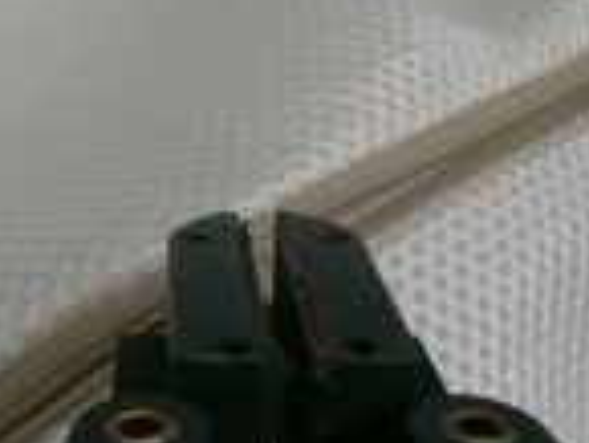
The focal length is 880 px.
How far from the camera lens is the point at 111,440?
0.227 feet

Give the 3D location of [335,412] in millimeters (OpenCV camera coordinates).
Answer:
(3, 17, 79)

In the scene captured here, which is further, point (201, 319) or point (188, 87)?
point (188, 87)

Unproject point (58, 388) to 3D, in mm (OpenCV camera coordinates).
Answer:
(-37, 26, 132)

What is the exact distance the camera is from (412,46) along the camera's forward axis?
20.1cm

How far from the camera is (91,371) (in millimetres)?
133

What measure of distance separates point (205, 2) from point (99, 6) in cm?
2.7

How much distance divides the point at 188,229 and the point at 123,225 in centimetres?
5.2

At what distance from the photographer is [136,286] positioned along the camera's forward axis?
139mm

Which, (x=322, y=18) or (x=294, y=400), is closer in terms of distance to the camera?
(x=294, y=400)

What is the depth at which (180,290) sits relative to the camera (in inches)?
3.56

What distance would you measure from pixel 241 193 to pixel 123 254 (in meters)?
0.029

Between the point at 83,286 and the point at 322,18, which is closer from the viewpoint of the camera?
the point at 83,286

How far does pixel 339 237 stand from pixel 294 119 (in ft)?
0.260

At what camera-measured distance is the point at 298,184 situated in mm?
170

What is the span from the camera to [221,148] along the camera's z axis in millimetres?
175

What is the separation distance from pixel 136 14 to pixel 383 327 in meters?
0.153

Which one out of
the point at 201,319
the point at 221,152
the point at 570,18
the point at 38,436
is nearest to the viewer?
the point at 201,319

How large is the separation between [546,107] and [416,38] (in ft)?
0.130

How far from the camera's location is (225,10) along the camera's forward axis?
213 mm

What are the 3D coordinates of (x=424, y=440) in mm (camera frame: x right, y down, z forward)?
(10, 17, 71)

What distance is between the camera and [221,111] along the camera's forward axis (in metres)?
0.185

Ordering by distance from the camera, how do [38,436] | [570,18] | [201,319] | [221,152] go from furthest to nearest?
[570,18] → [221,152] → [38,436] → [201,319]
